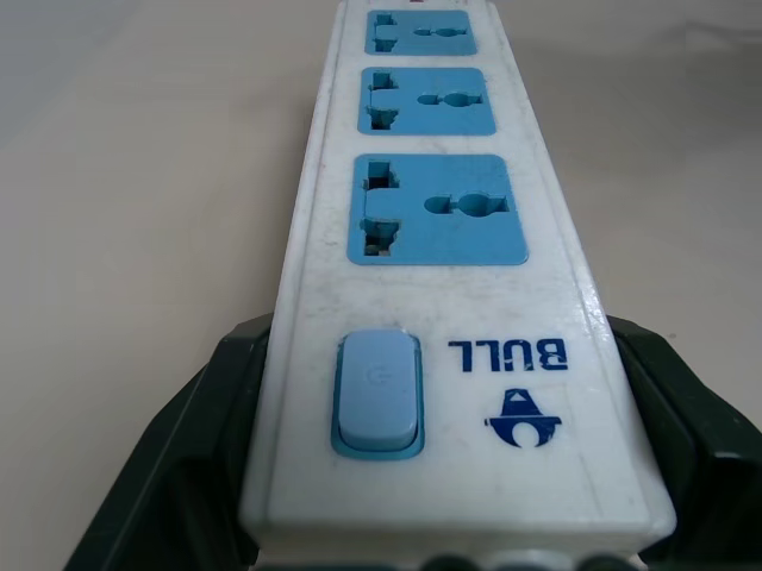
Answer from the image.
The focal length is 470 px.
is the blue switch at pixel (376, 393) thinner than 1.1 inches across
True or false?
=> true
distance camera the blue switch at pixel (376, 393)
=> 66 millimetres
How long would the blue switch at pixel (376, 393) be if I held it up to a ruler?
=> 19 millimetres
